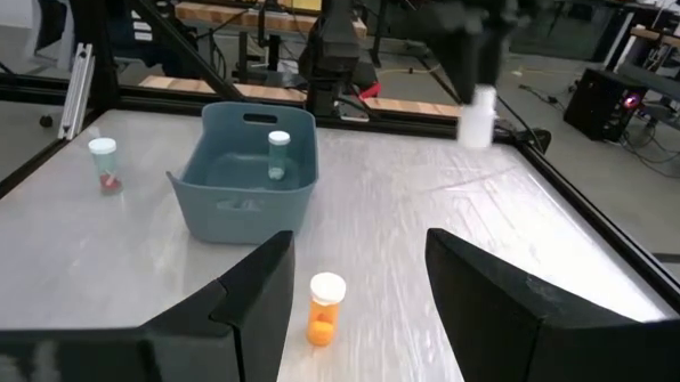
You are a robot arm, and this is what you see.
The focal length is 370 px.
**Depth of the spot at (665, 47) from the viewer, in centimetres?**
about 323.7 centimetres

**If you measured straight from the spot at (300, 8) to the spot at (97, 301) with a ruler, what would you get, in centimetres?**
about 161.9 centimetres

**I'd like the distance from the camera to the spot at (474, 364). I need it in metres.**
about 0.082 metres

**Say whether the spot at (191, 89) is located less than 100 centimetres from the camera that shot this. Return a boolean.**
true

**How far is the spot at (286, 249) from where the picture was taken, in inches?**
about 3.6 inches

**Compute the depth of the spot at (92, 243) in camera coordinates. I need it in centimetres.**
about 36.0 centimetres

